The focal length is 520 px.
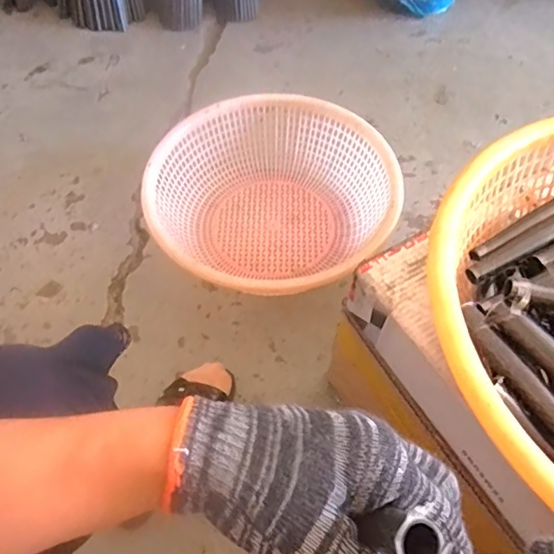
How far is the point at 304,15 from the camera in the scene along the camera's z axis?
1253 mm

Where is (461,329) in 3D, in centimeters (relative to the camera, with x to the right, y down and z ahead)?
(12.6, 3.6, 35.4)

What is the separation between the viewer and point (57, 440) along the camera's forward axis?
0.217 m

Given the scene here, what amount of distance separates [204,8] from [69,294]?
80.0cm

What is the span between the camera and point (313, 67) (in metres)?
1.159

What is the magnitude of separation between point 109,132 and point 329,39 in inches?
21.94

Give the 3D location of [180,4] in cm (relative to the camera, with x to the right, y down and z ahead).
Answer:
(-23.0, -65.1, 123.2)

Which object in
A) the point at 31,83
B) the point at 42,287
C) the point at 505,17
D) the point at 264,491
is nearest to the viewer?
the point at 264,491

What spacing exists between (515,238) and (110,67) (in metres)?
1.011

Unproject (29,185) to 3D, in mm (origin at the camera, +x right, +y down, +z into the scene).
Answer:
(-464, -171, 968)

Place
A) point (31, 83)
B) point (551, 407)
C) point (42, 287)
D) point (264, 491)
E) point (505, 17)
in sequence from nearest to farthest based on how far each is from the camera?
point (264, 491) → point (551, 407) → point (42, 287) → point (31, 83) → point (505, 17)

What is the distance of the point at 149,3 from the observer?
1254 millimetres

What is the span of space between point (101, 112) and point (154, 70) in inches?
6.40

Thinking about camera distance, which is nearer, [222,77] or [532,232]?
[532,232]

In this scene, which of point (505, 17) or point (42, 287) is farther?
point (505, 17)

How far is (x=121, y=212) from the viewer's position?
3.080 feet

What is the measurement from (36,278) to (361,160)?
0.590m

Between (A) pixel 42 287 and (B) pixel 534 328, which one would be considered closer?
(B) pixel 534 328

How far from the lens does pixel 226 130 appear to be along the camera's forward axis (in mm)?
934

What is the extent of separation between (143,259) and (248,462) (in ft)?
2.388

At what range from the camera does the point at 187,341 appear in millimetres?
813

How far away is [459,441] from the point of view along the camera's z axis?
1.644ft

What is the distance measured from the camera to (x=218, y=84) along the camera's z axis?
44.29 inches
